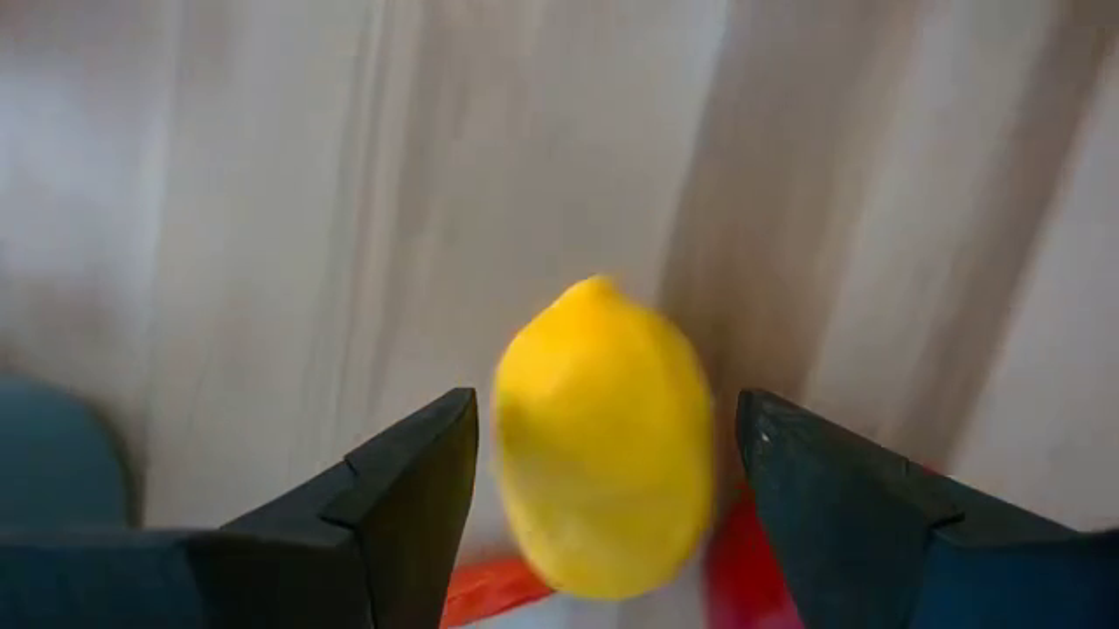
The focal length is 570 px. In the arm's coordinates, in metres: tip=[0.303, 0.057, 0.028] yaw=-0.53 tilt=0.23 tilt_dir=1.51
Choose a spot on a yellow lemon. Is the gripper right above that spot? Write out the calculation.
Yellow lemon: at (600, 385)
Spot straight below the gripper: (615, 417)
Gap right in the image ~ -0.003 m
Gap up in the image ~ 0.007 m
Image right, in the arm's axes = (cos(yaw), sin(yaw)) = (cos(-0.53), sin(-0.53)) = (0.863, -0.506)
Image up, in the arm's axes = (-sin(yaw), cos(yaw)) = (0.506, 0.863)
Move = gap right * image right + gap up * image up = -0.003 * (0.863, -0.506) + 0.007 * (0.506, 0.863) = (0.001, 0.008) m
New position = tip + move = (0.303, 0.057) + (0.001, 0.008) = (0.304, 0.065) m
Length of the move = sqrt(0.001**2 + 0.008**2) = 0.008 m
Lined up (within 0.02 m)? 0.008 < 0.02, so yes
